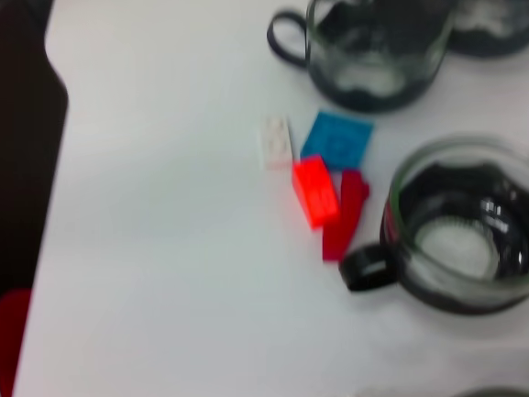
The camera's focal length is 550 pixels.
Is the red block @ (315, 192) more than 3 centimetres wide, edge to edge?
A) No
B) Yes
A)
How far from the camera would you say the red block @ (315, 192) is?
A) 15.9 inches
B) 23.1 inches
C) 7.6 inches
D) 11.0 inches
D)
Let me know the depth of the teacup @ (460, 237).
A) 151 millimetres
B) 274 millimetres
B)
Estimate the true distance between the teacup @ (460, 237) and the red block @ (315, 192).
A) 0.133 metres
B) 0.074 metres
B)
